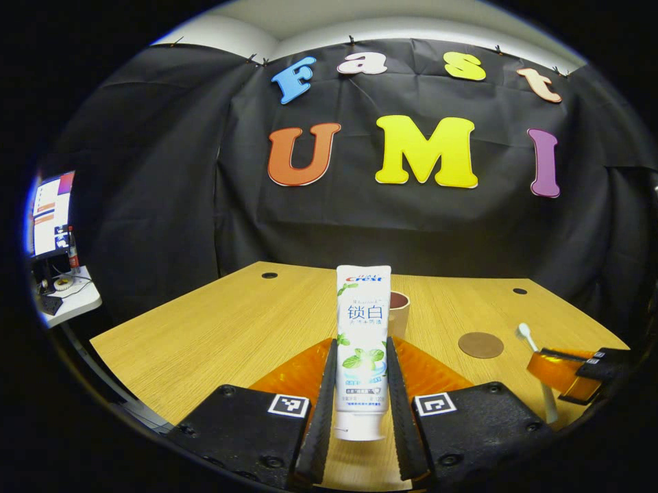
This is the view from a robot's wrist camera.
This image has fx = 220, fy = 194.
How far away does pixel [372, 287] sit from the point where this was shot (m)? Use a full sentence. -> The distance between the lens and pixel [372, 287] is 0.125 meters.
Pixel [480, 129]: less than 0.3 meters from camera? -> No
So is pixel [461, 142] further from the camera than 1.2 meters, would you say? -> No
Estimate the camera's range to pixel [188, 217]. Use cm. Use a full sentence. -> Pixel [188, 217] appears at a camera distance of 72.5 centimeters.
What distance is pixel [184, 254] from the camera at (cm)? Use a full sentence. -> Along the camera's viewing axis, pixel [184, 254] is 72.2 centimeters out.
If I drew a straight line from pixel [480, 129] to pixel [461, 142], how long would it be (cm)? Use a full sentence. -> From pixel [480, 129] to pixel [461, 142] it is 10.6 centimeters.
